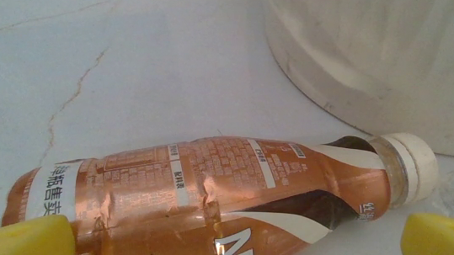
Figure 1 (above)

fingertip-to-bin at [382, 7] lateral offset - right: 6 centimeters
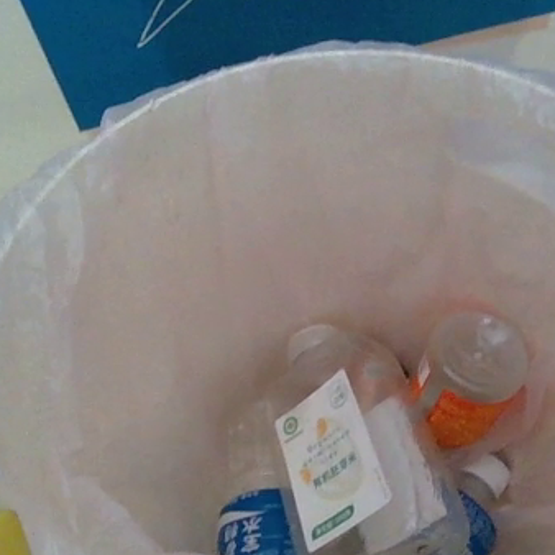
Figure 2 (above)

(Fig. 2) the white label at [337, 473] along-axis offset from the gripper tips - 21 centimeters
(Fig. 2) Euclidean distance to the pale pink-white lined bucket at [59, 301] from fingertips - 18 centimeters
